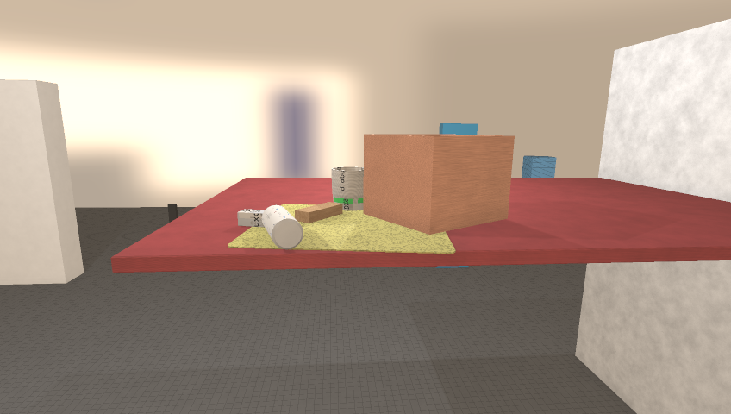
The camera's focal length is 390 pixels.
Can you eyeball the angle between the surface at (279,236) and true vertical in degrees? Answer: 1 deg
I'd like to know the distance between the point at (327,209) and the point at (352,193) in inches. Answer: 3.8 inches
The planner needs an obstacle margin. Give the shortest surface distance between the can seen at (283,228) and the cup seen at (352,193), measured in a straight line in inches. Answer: 8.3 inches
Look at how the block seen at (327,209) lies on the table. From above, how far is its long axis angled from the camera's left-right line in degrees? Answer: 56 deg
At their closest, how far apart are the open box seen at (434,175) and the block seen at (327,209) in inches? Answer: 1.9 inches
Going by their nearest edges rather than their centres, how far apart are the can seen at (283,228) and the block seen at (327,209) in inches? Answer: 2.6 inches
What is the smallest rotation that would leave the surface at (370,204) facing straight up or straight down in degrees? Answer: 90 deg
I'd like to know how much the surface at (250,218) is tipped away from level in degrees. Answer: 90 deg
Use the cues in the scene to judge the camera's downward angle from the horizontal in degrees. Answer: 11 deg
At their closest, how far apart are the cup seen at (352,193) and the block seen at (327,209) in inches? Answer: 1.0 inches
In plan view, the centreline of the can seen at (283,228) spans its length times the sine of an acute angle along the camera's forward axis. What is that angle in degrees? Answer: 68 deg
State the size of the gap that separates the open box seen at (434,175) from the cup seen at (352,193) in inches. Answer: 1.2 inches
